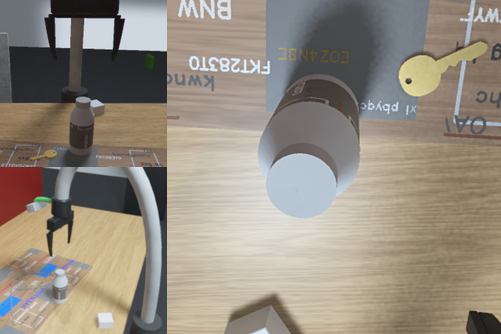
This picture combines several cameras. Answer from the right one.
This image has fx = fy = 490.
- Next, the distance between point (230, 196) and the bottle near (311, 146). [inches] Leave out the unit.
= 5.6
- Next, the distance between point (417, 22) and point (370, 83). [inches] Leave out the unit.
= 1.8
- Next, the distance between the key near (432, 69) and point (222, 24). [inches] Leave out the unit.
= 5.1
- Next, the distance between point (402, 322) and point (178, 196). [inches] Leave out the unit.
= 7.4
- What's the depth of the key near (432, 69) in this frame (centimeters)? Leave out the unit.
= 29.1
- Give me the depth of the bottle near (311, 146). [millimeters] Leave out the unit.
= 208
